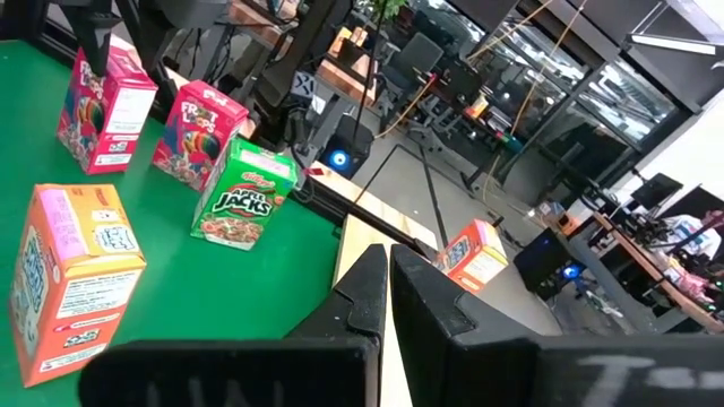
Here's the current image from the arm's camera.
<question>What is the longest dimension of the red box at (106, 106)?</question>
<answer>13.5 centimeters</answer>
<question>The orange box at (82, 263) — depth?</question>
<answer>19.8 centimeters</answer>
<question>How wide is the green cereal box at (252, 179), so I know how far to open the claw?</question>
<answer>7.6 centimeters</answer>
